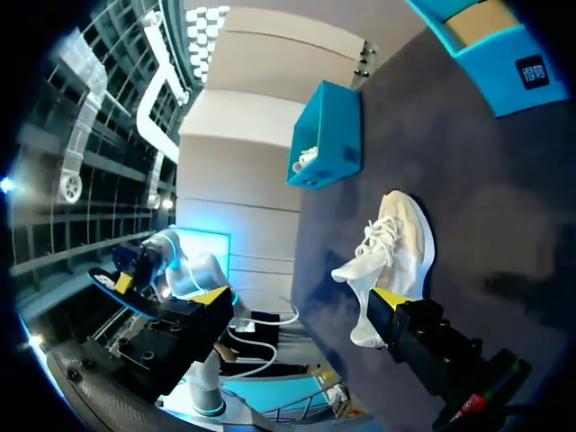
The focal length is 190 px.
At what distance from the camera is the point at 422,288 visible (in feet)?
0.870

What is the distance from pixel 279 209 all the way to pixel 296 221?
253 millimetres

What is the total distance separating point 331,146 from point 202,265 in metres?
0.500

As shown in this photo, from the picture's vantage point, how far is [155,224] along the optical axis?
553.3 centimetres

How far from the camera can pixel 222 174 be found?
1.787 m

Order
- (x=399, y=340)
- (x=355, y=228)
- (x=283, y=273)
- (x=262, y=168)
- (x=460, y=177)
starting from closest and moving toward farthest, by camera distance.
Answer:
(x=399, y=340), (x=460, y=177), (x=355, y=228), (x=262, y=168), (x=283, y=273)

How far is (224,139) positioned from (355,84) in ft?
5.702

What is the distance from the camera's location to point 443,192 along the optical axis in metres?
0.257

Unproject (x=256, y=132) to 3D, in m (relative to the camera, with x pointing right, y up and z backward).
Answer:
(-0.436, 0.871, -1.682)

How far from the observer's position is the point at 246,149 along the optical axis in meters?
1.699

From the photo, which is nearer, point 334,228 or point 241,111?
point 334,228

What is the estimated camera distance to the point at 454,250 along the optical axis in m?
0.225

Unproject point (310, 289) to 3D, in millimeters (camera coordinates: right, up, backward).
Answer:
(42, -298, -797)

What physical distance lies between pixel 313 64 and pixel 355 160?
6.519 ft

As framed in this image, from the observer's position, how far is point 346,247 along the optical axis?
564 millimetres

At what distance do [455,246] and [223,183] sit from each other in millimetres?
1973

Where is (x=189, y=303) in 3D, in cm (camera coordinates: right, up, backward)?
(-5.4, -4.0, -7.5)

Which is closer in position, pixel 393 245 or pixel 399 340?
pixel 399 340

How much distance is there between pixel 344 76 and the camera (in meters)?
1.805

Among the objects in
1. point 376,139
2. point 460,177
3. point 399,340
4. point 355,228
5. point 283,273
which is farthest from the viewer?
point 283,273

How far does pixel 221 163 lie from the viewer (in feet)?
5.649

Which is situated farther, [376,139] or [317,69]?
[317,69]

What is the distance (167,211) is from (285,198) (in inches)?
233.36
